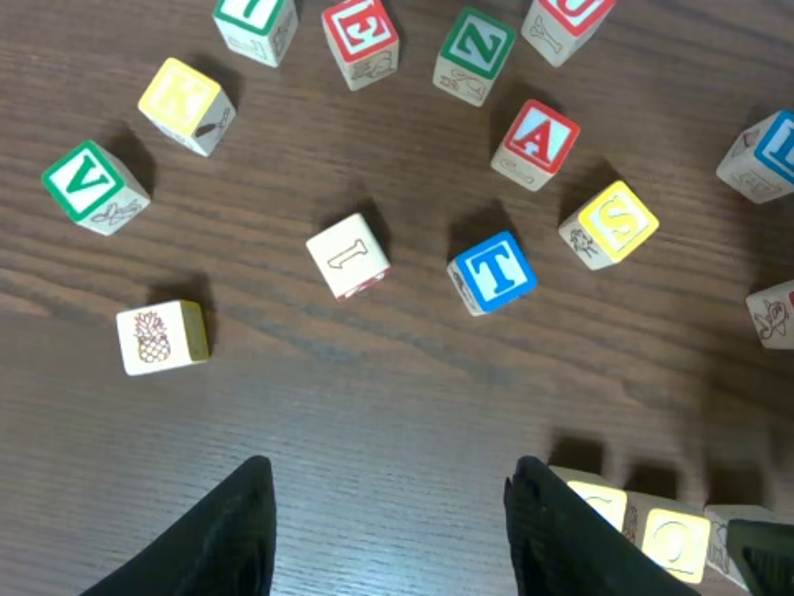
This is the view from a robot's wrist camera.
Operator: If the pineapple block at [161, 328] were dragged vertically to the bottom of the photo, would the bottom-right quarter contain it?
A: no B: yes
Robot: A: no
Operator: If you stood beside the camera facing the same way as the lens, which side is the pineapple block at [161, 328] on, left or right?
A: right B: left
Robot: B: left
